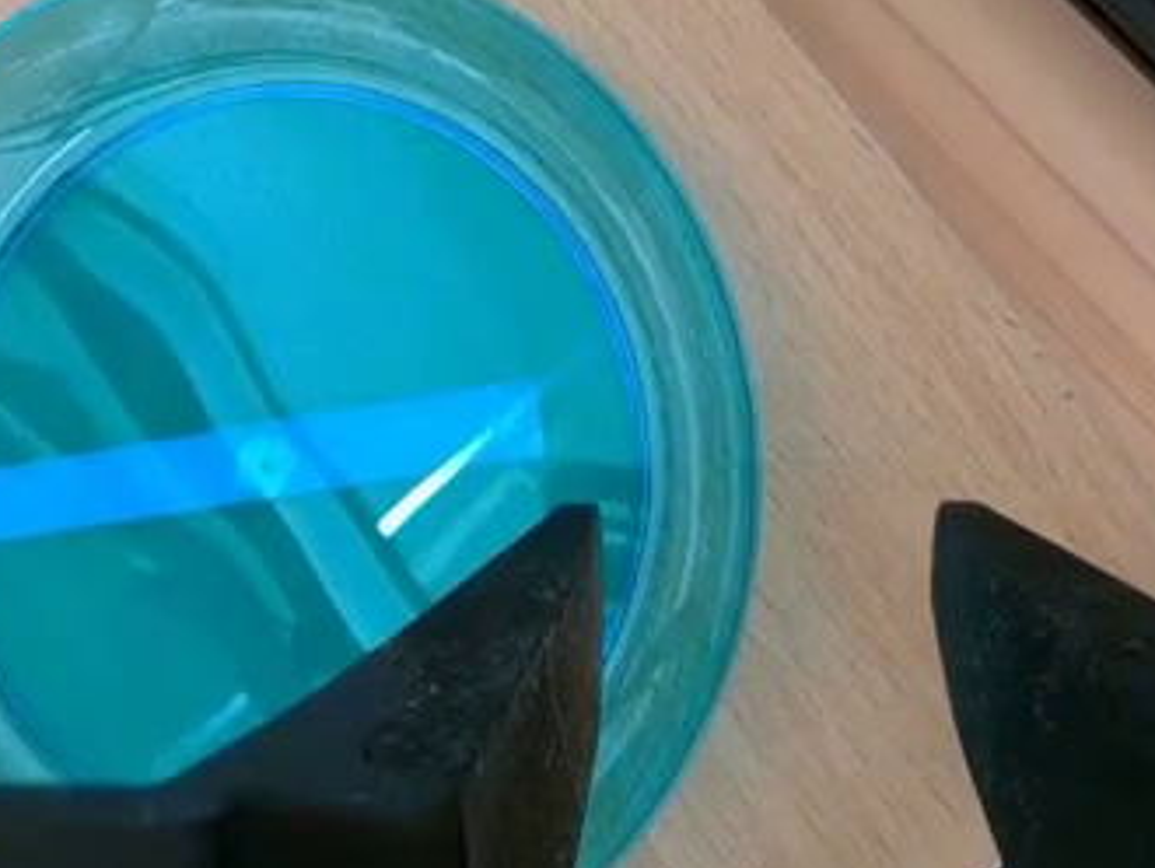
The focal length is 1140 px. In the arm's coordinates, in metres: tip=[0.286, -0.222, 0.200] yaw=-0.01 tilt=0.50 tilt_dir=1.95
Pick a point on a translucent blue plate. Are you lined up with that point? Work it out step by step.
Translucent blue plate: pixel (267, 302)
Spot straight below the gripper: (827, 522)
Offset right in the image ≈ -0.087 m
Offset up in the image ≈ 0.033 m
Image right, in the arm's axes = (cos(yaw), sin(yaw)) = (cos(-0.01), sin(-0.01)) = (1.000, -0.010)
Image up, in the arm's axes = (-sin(yaw), cos(yaw)) = (0.010, 1.000)
Move = offset right × image right + offset up × image up = -0.087 × (1.000, -0.010) + 0.033 × (0.010, 1.000) = (-0.087, 0.034) m
Goal = tip + move = (0.286, -0.222) + (-0.087, 0.034) = (0.199, -0.188) m
Distance to move = √((-0.087)² + 0.034²) = 0.093 m
Lined up (within 0.02 m)? 0.093 ≥ 0.02, so no
